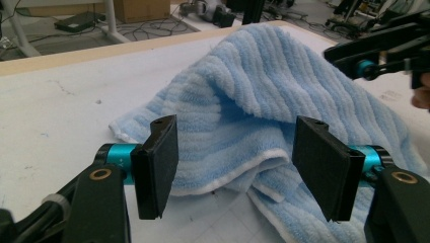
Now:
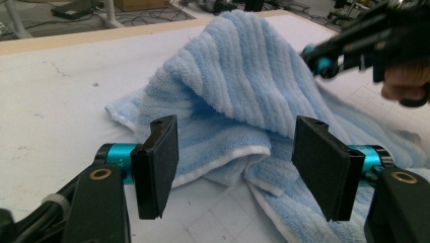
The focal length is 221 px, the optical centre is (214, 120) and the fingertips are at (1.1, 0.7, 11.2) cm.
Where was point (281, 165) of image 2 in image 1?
[281, 171]
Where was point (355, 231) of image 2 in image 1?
[357, 239]
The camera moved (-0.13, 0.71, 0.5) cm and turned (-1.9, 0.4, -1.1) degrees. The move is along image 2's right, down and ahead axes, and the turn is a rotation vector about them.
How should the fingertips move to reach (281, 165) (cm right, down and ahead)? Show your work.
Match in image 1: (281, 171)
Lens distortion: small
Corrected for the turn = (281, 171) rotated by (1.9, -0.4, 1.1) degrees = (278, 164)
Shift in x = 278 - 281 = -3 px, too small to triangulate
Depth by eye ≈ 16.4 cm
Right of the camera = (x - centre x) · depth / focal length = (281 - 214) · 16.4 / 221 = 5.0 cm
Down from the camera = (y - centre y) · depth / focal length = (165 - 120) · 16.4 / 221 = 3.3 cm
Offset = (right, down, depth) - fingertips = (5.0, 3.3, 16.4) - (1.1, 0.7, 11.2) = (3.9, 2.6, 5.2) cm
Would the fingertips close on that exact spot? no
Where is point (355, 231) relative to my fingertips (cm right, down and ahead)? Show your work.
Match in image 1: (357, 239)
Lens distortion: small
Corrected for the turn = (357, 239) rotated by (1.9, -0.4, 1.1) degrees = (350, 232)
Shift in x = 350 - 355 = -5 px, too small to triangulate
Depth by eye ≈ 14.1 cm
Right of the camera ≈ 9.2 cm
Down from the camera ≈ 7.2 cm
Offset = (right, down, depth) - fingertips = (9.2, 7.2, 14.1) - (1.1, 0.7, 11.2) = (8.1, 6.5, 2.9) cm
Would the fingertips close on that exact spot? no
